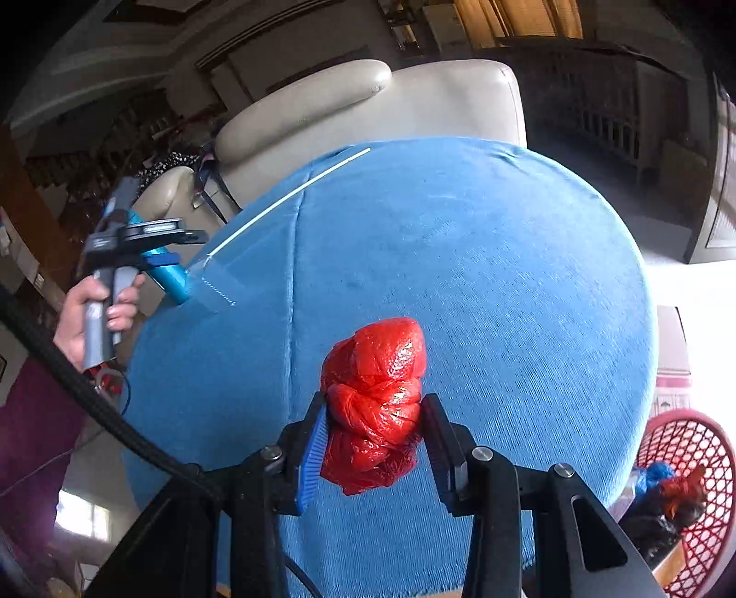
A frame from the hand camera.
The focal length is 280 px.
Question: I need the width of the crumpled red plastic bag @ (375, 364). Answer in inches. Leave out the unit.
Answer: 1.5

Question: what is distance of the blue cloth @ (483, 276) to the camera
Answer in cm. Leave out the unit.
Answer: 24.9

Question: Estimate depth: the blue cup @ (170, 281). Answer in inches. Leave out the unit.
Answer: 17.3

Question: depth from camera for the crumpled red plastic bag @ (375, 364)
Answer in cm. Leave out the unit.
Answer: 11.0

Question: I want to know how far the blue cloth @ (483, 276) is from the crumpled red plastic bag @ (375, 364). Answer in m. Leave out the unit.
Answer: 0.182

